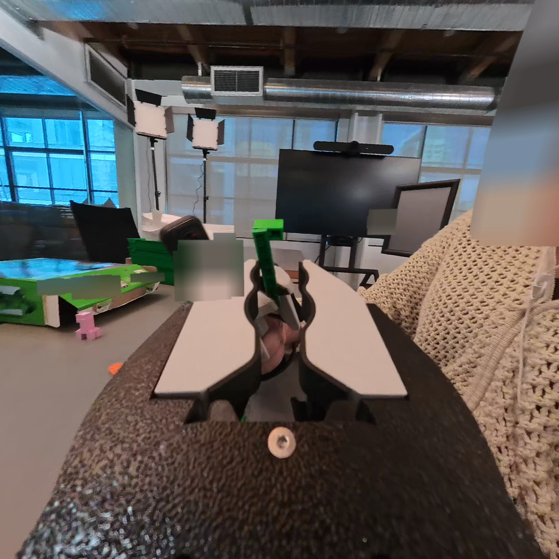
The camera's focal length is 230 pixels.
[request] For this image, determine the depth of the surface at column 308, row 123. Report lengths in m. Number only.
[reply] 3.959
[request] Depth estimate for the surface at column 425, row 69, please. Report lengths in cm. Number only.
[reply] 324.2
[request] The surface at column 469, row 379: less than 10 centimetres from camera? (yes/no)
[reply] No
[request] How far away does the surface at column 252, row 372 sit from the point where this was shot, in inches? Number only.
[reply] 2.8
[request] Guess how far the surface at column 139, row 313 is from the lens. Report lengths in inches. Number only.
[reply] 18.6
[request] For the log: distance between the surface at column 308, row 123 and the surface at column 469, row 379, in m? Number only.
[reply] 4.643
